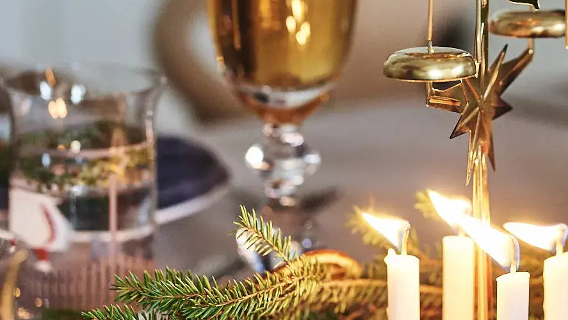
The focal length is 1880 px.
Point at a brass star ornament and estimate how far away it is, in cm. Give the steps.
Pixel: (481, 103)
Opposite edges: (465, 180), (531, 43)
Size in pixels = √((531 − 465)² + (180 − 43)²) = 152 px
Real size ≈ 5.7 cm
Distance = focal length × real size ÷ size in pixels = 1880 × 5.7 ÷ 152 = 70.5 cm
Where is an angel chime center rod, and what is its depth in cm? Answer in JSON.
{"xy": [479, 162], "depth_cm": 70.6}
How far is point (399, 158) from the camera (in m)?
1.132
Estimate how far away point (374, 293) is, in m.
0.807
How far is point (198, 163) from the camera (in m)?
0.996
